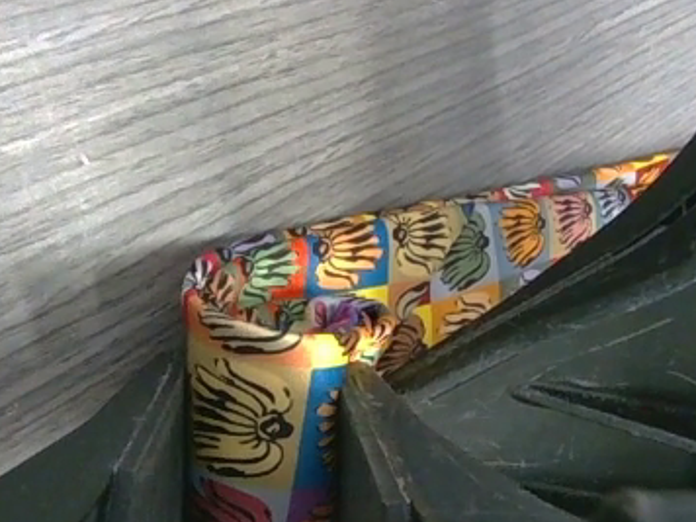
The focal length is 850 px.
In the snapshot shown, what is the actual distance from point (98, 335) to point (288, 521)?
4.5 centimetres

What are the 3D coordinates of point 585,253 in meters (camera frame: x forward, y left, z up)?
(0.166, -0.045, 0.001)

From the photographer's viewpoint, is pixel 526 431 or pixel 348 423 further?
pixel 526 431

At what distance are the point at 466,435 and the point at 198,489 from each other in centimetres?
5.9

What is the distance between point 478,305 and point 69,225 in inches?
3.90

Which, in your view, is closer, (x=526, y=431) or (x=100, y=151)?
(x=100, y=151)

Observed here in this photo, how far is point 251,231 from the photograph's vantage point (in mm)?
164

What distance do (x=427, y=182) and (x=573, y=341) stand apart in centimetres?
5.9

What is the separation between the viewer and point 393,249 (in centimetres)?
18.1

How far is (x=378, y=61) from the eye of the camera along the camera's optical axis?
0.183m

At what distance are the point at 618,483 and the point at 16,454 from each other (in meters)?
0.112

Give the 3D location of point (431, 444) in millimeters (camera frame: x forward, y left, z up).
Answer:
(100, -9, -22)

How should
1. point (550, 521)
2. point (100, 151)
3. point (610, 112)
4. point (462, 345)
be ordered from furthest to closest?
point (610, 112) > point (462, 345) > point (100, 151) > point (550, 521)

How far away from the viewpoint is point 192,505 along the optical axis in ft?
0.431

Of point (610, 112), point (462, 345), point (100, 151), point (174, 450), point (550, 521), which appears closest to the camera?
point (550, 521)

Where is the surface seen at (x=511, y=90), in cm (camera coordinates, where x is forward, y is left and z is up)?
(21.8, -4.1, 4.3)

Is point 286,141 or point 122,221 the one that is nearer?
point 122,221

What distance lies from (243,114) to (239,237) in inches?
0.92

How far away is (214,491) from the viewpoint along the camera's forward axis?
12.9 cm

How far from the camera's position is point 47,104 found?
0.131 meters

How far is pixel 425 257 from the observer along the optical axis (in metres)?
0.187

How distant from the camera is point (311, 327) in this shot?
0.426 ft

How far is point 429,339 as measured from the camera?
0.188 m
